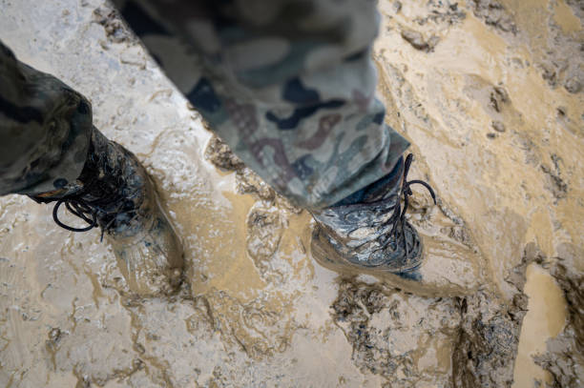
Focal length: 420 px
distance camera the worn leather boot upper seen at x=123, y=216
Report lengths in mm. Leave out the unit. 632
Could you estimate how far the spot at pixel x=516, y=0 is from the camera, in mm? Leave out the unit. 841
camera to the spot at pixel x=565, y=49 distance pls
Report lengths in mm. Leave out the unit. 806
What's the range from the camera to the spot at pixel x=566, y=24, in mm? Leave out the unit. 827
How far from the camera would you say the spot at pixel x=525, y=6 is, in mm? Leave out the unit. 836
How far are the spot at pixel x=525, y=6 and the spot at pixel x=565, y=49 from each other, in mm? Leave out the unit. 118
